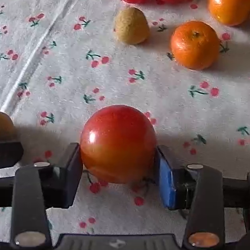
In reality, the big glossy red tomato seen at (118, 142) is 0.035 m wide.
The big glossy red tomato seen at (118, 142) appears at a camera distance of 0.127 m.
